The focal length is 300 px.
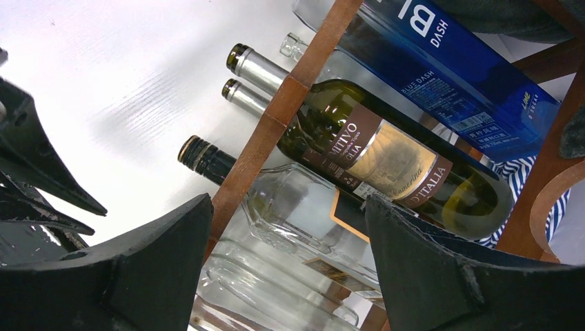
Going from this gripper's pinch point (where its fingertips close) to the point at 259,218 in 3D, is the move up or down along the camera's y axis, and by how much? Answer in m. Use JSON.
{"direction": "down", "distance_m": 0.029}

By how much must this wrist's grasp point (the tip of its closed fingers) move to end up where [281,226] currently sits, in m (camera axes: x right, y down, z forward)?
(-0.006, 0.035, 0.107)

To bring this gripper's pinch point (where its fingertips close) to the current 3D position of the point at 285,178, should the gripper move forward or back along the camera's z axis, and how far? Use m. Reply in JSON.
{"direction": "forward", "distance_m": 0.122}

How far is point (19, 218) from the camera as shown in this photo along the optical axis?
160 millimetres

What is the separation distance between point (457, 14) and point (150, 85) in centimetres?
37.7

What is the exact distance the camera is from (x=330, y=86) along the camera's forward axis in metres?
0.281

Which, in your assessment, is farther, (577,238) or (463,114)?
(577,238)

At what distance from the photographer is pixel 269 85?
11.04 inches

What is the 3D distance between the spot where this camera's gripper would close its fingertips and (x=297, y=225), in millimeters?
112

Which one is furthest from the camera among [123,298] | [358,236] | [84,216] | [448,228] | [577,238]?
[577,238]

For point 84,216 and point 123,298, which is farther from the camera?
point 84,216

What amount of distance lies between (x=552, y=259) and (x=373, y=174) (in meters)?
0.136

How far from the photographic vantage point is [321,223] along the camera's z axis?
0.838 feet

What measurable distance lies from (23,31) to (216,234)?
410 millimetres

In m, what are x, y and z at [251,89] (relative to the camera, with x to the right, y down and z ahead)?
(-0.055, -0.109, 0.419)

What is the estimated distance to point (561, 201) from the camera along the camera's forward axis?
0.477 m

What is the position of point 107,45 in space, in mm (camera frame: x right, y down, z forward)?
(-241, -159, 389)

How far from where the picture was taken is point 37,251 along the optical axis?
14.26 inches

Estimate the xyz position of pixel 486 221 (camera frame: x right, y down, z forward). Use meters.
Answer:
(0.188, 0.053, 0.284)

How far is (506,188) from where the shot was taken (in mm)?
283

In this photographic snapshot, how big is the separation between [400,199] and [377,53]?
13.9 cm

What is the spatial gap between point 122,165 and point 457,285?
411 mm

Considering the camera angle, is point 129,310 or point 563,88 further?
point 563,88

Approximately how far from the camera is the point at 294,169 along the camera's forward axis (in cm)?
27.3

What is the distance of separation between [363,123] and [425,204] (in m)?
0.099

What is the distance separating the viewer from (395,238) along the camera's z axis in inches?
4.15

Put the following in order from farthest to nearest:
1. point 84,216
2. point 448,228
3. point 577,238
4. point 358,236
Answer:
point 577,238, point 84,216, point 448,228, point 358,236
